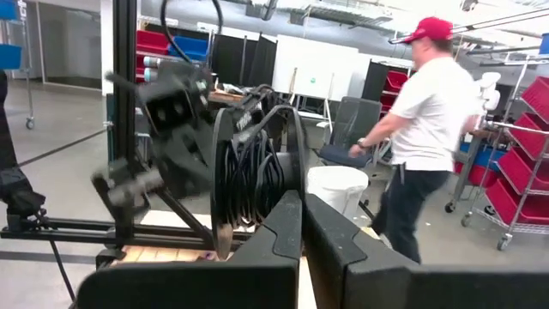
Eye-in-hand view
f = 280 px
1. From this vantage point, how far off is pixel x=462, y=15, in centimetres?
447.2 centimetres
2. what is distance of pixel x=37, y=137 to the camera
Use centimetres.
339.9 centimetres
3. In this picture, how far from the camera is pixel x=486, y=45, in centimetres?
483.0 centimetres
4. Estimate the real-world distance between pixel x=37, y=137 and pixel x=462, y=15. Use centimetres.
643.1 centimetres
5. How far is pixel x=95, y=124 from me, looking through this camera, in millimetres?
4272 millimetres
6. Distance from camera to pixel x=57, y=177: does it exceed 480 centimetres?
no
